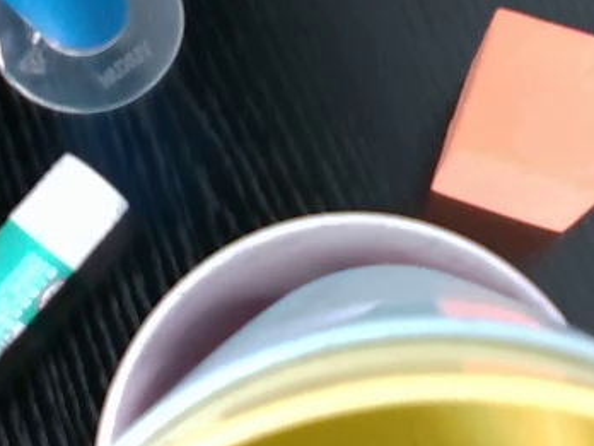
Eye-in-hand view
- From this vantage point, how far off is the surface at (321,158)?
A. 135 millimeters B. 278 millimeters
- B
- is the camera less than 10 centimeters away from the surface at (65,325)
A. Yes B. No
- B
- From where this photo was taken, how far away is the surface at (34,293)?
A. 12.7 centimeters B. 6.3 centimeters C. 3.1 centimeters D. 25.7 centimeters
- D
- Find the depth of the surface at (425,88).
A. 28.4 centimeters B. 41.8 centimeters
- A
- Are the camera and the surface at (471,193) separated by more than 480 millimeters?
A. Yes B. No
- B
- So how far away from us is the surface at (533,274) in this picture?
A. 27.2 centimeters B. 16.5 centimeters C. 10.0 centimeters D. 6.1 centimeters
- A
